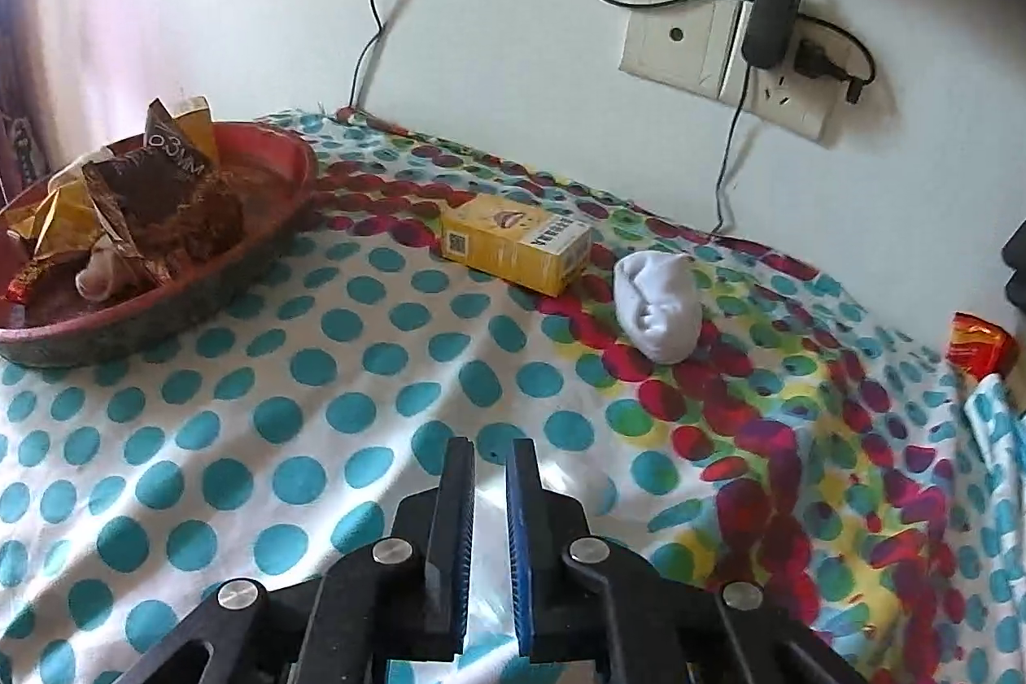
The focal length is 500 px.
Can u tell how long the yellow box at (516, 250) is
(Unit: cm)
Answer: 10.0 centimetres or so.
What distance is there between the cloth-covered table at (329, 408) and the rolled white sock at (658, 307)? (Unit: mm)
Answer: They're about 177 millimetres apart.
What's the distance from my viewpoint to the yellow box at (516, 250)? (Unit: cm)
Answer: About 29.9 centimetres from the camera.
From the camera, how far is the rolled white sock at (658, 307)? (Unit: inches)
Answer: About 10.1 inches from the camera.
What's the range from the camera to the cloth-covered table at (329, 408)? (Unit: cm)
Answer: Approximately 23.1 centimetres.
